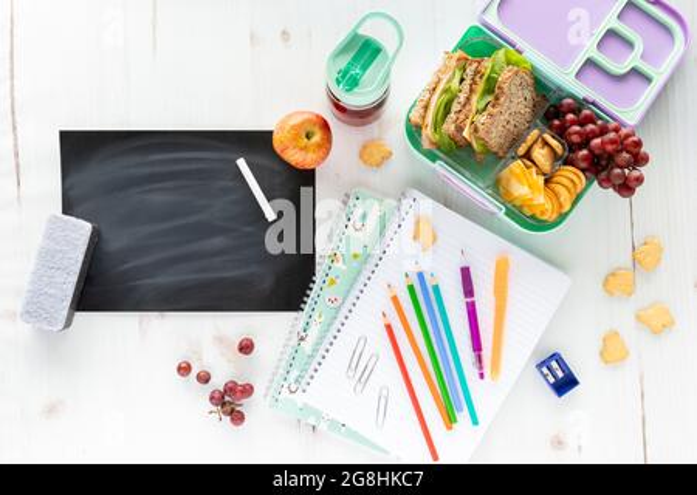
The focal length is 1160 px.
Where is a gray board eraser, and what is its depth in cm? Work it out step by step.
Location: (58, 273)
Endpoints: (41, 328), (75, 218)
Apparent span = √((75 − 41)² + (328 − 218)²) = 115 px
True span ≈ 12.3 cm
Depth = focal length × true span ÷ apparent span = 1160 × 12.3 ÷ 115 = 124.1 cm
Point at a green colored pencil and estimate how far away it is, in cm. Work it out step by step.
Location: (431, 350)
Endpoints: (406, 274), (454, 423)
Apparent span = √((454 − 406)² + (423 − 274)²) = 157 px
True span ≈ 17.1 cm
Depth = focal length × true span ÷ apparent span = 1160 × 17.1 ÷ 157 = 126.3 cm
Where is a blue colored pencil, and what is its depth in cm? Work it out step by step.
Location: (454, 350)
Endpoints: (432, 274), (476, 424)
Apparent span = √((476 − 432)² + (424 − 274)²) = 156 px
True span ≈ 17.1 cm
Depth = focal length × true span ÷ apparent span = 1160 × 17.1 ÷ 156 = 127.2 cm
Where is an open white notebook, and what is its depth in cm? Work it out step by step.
Location: (372, 339)
Endpoints: (353, 429), (502, 240)
Apparent span = √((502 − 353)² + (429 − 240)²) = 241 px
True span ≈ 26.3 cm
Depth = focal length × true span ÷ apparent span = 1160 × 26.3 ÷ 241 = 126.6 cm
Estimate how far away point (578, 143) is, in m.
1.17
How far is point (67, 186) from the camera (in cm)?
126.7
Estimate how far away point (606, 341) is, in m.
1.27
